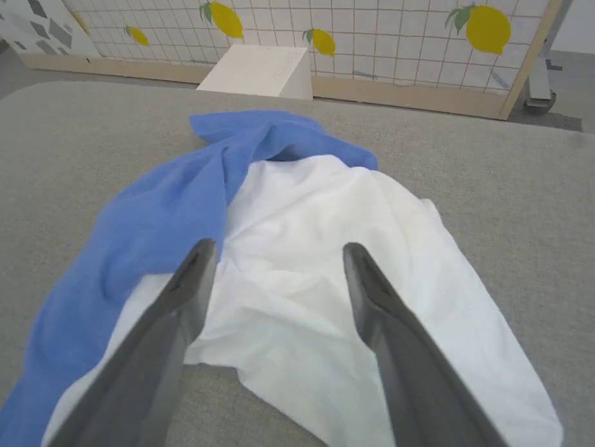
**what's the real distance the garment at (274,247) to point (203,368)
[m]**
About 0.09 metres, straight-line.

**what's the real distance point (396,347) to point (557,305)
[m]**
About 0.17 metres, straight-line.

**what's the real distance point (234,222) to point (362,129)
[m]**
About 0.17 metres, straight-line.

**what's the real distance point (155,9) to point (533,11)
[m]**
About 0.88 metres, straight-line.

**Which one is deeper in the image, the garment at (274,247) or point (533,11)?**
Point (533,11), it's more distant.

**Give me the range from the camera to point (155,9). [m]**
Depth: 0.83 metres.

